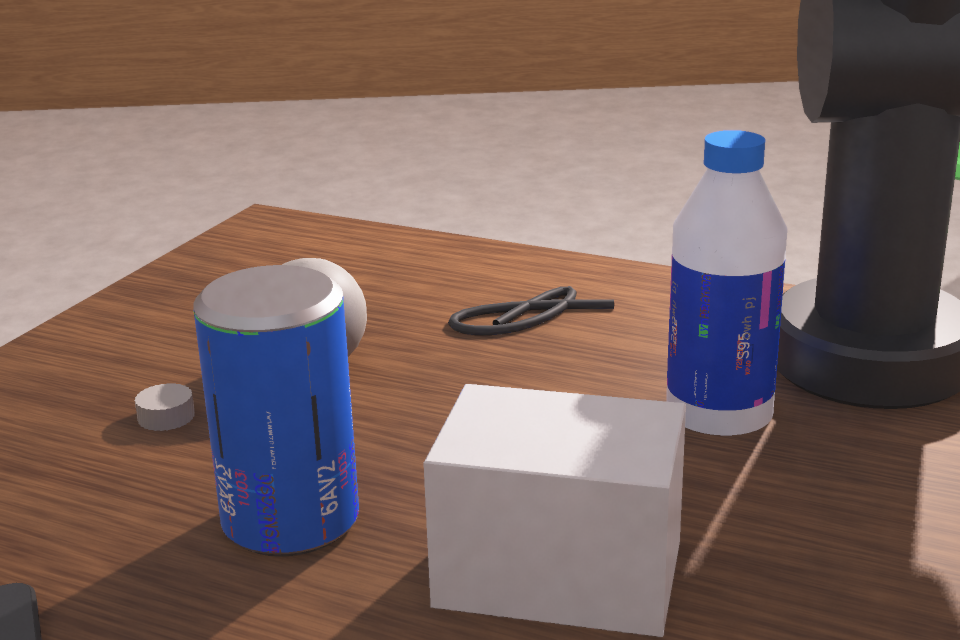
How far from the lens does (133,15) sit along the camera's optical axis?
146.26 inches

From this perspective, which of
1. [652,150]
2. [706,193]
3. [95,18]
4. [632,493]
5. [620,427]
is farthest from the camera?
[95,18]

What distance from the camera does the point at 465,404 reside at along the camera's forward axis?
0.589m

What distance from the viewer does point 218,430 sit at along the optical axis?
59.4 centimetres

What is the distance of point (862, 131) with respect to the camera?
0.692m

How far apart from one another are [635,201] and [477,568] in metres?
2.488

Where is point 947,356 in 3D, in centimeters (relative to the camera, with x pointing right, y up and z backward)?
(25.2, -2.0, -71.6)

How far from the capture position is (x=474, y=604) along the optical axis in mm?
570

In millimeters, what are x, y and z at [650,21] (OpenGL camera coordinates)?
(487, 853, -3795)

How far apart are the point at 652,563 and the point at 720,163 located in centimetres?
21.9

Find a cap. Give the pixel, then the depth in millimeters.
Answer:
[164,407], 722 millimeters

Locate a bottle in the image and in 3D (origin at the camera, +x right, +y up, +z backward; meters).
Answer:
[727, 291], at (0.125, 0.014, -0.671)

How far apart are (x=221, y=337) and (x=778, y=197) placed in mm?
2568

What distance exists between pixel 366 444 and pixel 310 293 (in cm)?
14.5

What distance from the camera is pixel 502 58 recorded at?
12.527 ft

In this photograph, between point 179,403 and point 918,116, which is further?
point 179,403

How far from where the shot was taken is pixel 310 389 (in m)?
0.581

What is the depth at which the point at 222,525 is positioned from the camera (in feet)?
2.051

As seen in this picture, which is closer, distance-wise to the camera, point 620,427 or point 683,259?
point 620,427
